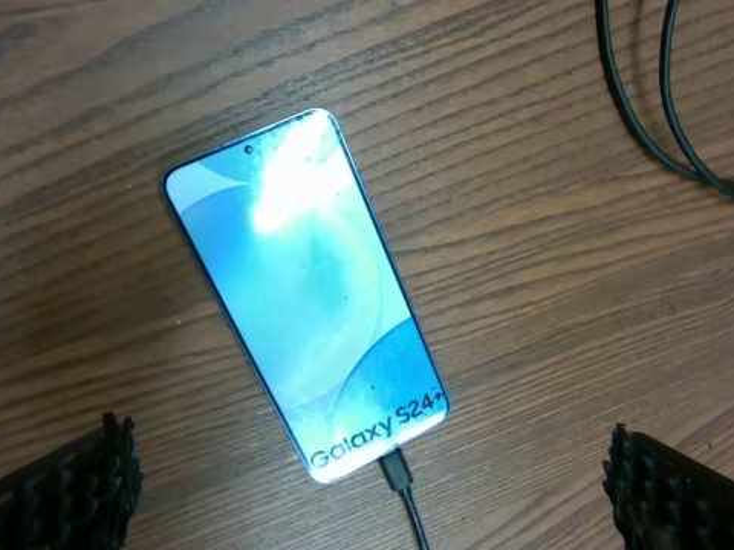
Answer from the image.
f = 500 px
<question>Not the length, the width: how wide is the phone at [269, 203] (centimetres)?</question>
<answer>Maybe 7.4 centimetres.</answer>
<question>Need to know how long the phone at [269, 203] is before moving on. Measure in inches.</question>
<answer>6.1 inches, roughly.</answer>
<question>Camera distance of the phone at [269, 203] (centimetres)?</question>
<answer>Around 20.3 centimetres.</answer>
